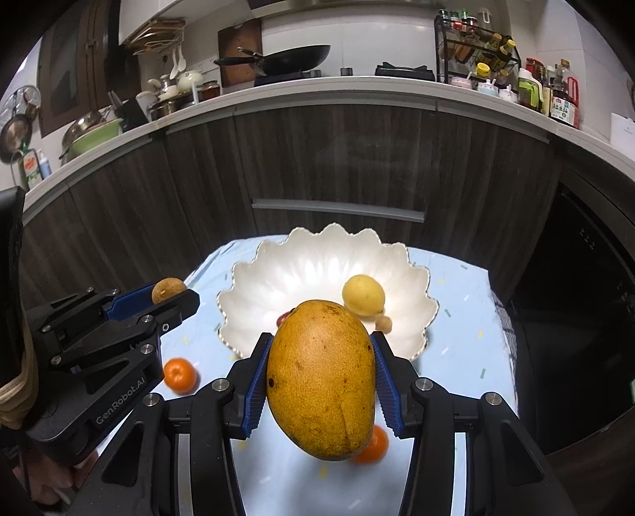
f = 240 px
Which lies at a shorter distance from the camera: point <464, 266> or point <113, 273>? point <464, 266>
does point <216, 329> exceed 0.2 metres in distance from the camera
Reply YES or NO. YES
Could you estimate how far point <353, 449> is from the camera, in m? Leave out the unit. 0.083
